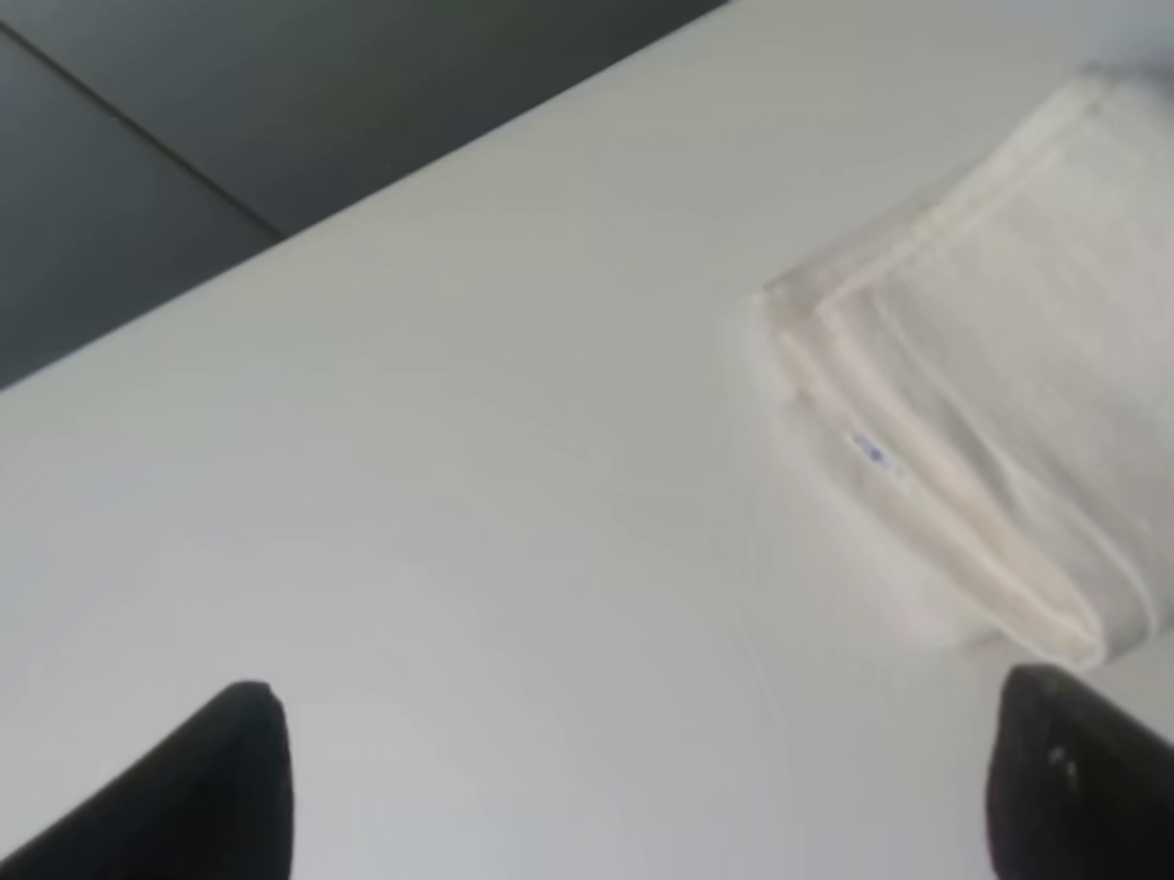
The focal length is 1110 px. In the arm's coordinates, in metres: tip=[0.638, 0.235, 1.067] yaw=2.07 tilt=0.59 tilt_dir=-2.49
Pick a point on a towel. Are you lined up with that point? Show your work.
Towel: pixel (1009, 406)
Where the gripper would land: (687, 662)
Gap right in the image: about 0.117 m
Gap up in the image: about 0.090 m
Image right, in the arm's axes = (cos(yaw), sin(yaw)) = (cos(2.07), sin(2.07)) = (-0.479, 0.878)
Image up, in the arm's axes = (-sin(yaw), cos(yaw)) = (-0.878, -0.479)
Move = gap right * image right + gap up * image up = 0.117 * (-0.479, 0.878) + 0.090 * (-0.878, -0.479) = (-0.135, 0.060) m
Goal = tip + move = (0.638, 0.235) + (-0.135, 0.060) = (0.503, 0.295) m
Length of the move = sqrt((-0.135)^2 + 0.060^2) = 0.148 m
Lined up (within 0.02 m)? 0.148 >= 0.02, so no
